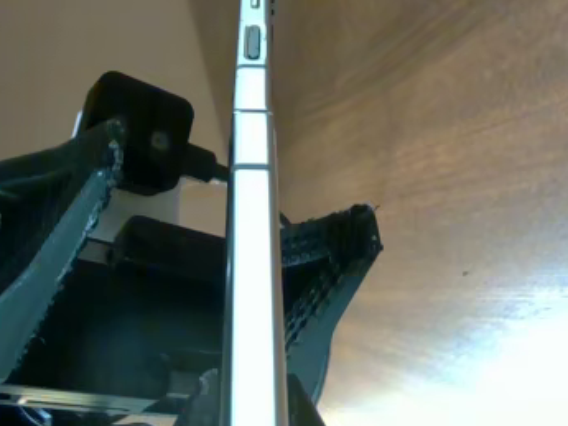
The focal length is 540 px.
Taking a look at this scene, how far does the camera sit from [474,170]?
1.175 ft

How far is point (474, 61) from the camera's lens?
0.338 metres

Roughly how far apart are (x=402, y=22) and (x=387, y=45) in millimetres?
25

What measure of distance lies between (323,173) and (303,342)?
15.59 inches

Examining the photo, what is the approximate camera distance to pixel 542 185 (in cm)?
31.2

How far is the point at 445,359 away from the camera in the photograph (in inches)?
16.98

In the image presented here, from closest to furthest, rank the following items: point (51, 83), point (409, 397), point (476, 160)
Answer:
1. point (476, 160)
2. point (409, 397)
3. point (51, 83)

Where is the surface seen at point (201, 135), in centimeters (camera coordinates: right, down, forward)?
(-13.0, -12.2, 83.6)

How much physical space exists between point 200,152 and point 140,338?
0.090m

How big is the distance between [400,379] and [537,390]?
0.165m

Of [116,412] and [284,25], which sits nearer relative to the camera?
[116,412]

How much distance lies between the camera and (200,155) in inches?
9.11

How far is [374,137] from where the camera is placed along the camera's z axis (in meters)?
0.457

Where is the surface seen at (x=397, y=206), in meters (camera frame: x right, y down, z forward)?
(0.093, -0.006, 0.448)

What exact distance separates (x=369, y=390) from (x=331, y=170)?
23.2 cm

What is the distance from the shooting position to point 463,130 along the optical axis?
0.360 metres

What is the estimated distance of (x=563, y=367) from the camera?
0.327m

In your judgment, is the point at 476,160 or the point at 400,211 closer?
the point at 476,160

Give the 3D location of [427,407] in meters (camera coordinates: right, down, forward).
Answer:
(0.123, 0.168, 0.471)

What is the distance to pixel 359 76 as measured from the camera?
18.04 inches

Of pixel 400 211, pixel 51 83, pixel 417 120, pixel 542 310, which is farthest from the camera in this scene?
pixel 51 83

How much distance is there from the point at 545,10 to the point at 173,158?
21.3 centimetres

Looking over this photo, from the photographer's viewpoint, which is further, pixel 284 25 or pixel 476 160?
pixel 284 25
